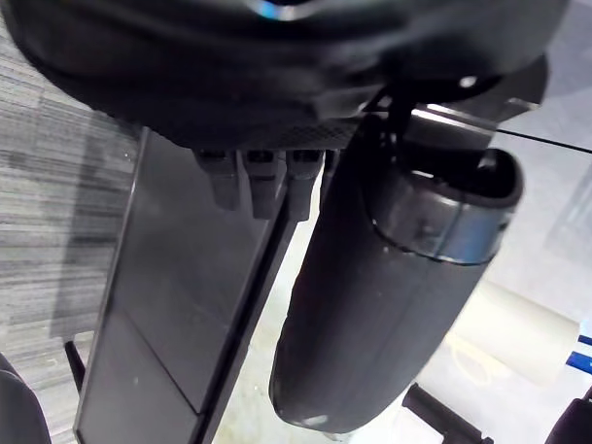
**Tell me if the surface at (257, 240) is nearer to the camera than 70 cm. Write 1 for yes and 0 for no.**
1

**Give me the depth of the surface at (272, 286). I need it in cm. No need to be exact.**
Close to 36 cm.

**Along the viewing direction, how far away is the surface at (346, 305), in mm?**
It's 59 mm away.

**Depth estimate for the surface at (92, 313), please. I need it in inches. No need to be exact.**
Close to 34 in.

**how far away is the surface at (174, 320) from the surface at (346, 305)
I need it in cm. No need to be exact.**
I get 48 cm.

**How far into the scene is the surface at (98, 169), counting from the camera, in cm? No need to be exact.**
About 77 cm from the camera.

